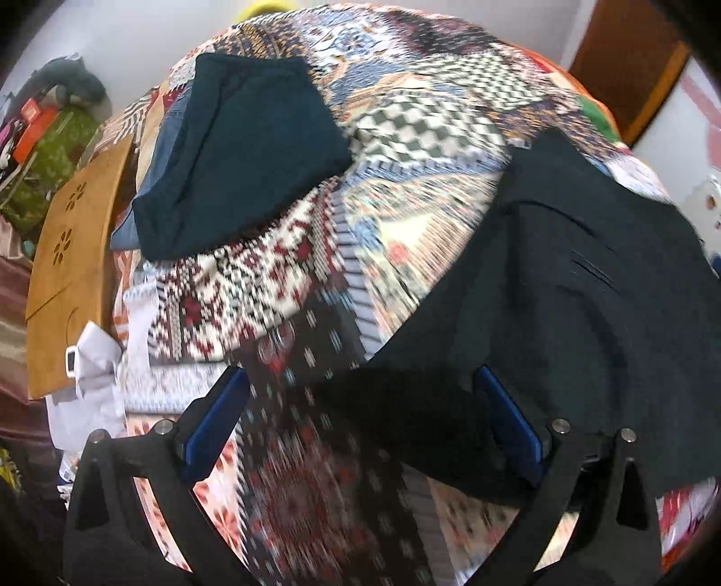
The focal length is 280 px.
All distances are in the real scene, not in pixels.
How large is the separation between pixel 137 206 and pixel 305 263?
230 millimetres

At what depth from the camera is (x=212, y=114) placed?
265 mm

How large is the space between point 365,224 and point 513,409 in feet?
0.427

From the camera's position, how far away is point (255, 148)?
10.50 inches

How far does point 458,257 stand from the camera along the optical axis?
5.99 inches

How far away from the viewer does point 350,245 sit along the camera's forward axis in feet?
0.532

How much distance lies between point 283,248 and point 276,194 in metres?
0.067

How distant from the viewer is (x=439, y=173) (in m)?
0.196

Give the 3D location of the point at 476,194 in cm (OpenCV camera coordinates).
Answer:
(8.3, -7.1, 18.3)

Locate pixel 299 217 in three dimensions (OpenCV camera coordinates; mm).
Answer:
(-53, -63, 227)

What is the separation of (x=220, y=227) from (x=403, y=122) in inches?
7.91

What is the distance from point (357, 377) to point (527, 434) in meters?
0.085

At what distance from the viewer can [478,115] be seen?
251mm

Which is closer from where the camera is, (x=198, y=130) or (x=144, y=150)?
(x=198, y=130)

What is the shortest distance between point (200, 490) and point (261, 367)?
0.138 m

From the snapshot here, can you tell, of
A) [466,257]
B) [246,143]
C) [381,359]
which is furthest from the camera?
[246,143]

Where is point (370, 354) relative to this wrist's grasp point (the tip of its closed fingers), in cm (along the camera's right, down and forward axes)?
(0.4, -0.4, 0.3)

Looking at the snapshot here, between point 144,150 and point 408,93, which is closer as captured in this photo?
point 408,93

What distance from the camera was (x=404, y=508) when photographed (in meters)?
0.092

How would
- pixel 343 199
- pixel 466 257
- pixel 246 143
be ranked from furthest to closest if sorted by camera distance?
pixel 246 143
pixel 343 199
pixel 466 257

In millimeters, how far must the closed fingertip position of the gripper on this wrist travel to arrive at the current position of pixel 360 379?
8

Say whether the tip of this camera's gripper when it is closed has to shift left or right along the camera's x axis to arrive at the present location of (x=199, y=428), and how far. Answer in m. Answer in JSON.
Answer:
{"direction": "left", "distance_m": 0.048}

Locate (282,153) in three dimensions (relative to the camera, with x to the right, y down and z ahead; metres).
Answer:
(-0.084, -0.147, 0.260)

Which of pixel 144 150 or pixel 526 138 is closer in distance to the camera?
pixel 526 138

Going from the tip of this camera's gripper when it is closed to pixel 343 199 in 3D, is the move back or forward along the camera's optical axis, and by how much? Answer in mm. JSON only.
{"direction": "forward", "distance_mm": 50}

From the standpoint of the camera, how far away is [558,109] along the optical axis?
30.1 centimetres

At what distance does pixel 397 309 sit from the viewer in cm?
13.8
